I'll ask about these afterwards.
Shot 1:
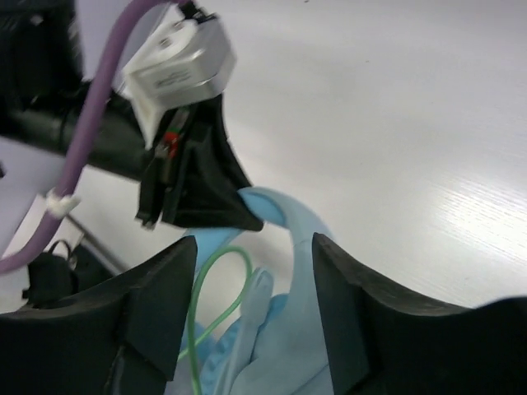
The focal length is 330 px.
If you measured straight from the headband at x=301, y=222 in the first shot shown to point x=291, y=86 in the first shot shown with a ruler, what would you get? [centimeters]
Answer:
35.5 cm
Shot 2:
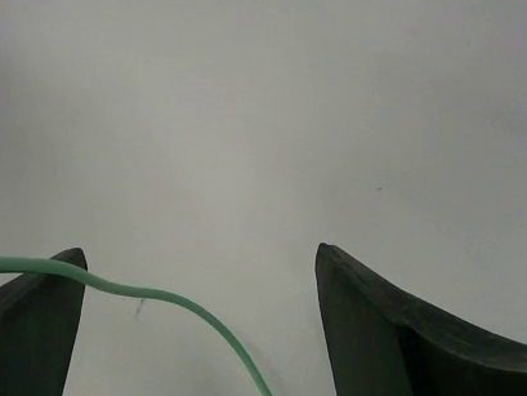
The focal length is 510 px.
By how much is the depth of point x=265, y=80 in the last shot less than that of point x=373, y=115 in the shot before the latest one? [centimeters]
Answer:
14.6 cm
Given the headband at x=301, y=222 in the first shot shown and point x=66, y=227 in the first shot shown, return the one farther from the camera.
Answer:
Point x=66, y=227 in the first shot shown
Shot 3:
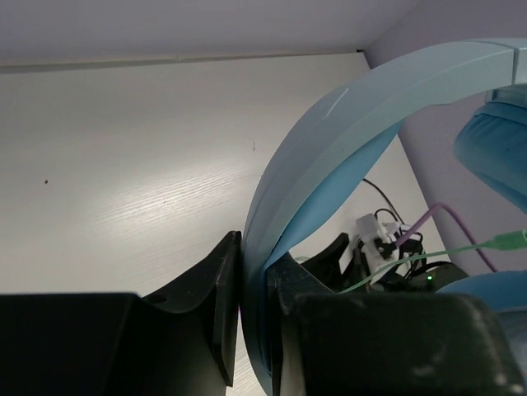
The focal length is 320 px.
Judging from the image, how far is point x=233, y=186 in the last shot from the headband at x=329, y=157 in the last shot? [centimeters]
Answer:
50.7 cm
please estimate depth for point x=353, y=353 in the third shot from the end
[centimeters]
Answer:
8.1 cm
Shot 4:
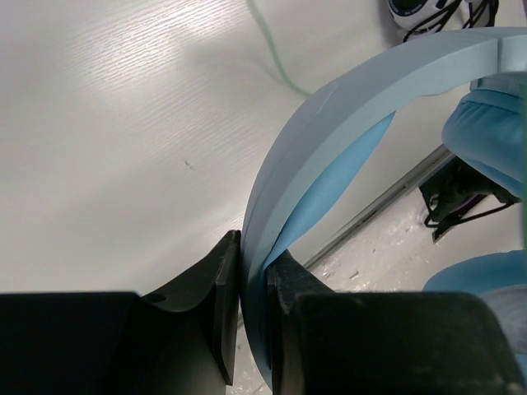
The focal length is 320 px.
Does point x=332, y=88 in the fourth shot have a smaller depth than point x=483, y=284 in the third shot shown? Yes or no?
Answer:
Yes
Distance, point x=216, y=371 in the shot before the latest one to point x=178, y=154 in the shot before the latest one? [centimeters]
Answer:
51.3 cm
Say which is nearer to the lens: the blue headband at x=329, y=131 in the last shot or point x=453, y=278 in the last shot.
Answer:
The blue headband at x=329, y=131 in the last shot
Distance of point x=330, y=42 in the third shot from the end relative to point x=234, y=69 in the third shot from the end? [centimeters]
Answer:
6.1 cm
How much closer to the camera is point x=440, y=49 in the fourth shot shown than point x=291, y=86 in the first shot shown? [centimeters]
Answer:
41.0 cm
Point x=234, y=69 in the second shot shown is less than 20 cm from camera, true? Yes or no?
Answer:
No
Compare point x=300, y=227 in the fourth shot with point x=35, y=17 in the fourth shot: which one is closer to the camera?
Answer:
Point x=300, y=227 in the fourth shot
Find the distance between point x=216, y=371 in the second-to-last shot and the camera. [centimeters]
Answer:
7.6 cm
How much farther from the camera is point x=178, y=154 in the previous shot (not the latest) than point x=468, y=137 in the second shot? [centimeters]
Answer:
32.7 cm
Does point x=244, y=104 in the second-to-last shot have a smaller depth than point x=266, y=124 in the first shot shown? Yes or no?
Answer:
No
